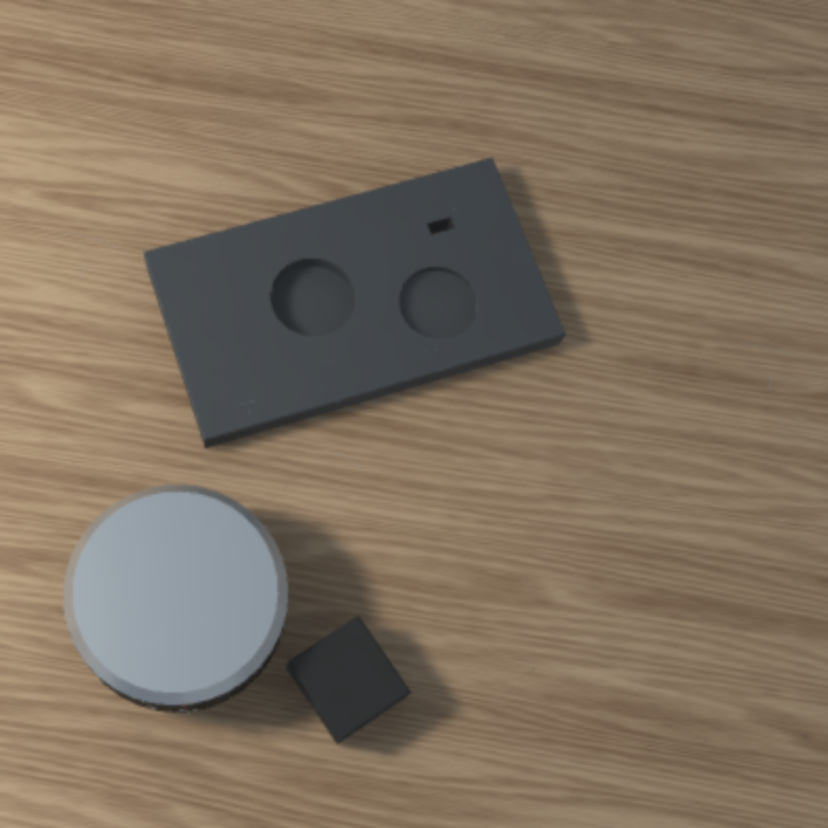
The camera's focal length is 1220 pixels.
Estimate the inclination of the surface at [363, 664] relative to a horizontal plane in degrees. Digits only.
0
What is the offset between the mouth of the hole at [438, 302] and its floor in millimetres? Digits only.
4
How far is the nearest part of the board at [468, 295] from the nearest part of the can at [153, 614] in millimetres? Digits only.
26
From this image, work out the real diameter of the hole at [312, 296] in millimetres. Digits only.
36
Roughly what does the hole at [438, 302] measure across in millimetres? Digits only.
34
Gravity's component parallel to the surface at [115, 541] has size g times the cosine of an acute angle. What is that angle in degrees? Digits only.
90
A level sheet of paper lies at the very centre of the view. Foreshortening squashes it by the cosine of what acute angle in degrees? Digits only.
22
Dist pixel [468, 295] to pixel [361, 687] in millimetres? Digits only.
178
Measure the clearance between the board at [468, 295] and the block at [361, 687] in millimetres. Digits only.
89
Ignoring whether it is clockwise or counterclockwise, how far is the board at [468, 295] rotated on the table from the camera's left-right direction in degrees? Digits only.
20
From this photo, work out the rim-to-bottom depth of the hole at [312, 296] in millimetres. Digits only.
8
